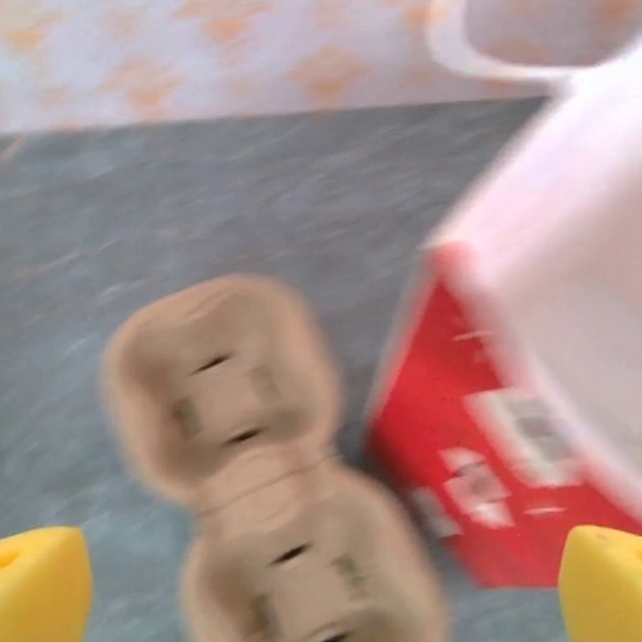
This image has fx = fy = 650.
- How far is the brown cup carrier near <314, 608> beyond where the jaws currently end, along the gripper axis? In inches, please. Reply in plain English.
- The gripper's remaining advance to be level with the brown cup carrier near <314, 608> is 6.0 inches.
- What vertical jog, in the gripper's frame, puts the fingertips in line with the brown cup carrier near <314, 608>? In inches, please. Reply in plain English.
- In the gripper's own frame, the vertical correction needed to align with the brown cup carrier near <314, 608> is 7.7 inches down.
